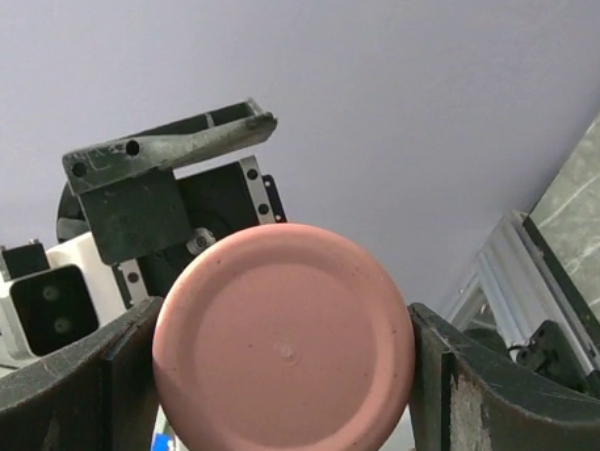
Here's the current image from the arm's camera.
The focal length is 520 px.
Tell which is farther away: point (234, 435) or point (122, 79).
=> point (122, 79)
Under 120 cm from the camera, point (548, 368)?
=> yes
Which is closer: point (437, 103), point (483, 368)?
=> point (483, 368)
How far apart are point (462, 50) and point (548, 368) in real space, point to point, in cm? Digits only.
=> 36.3
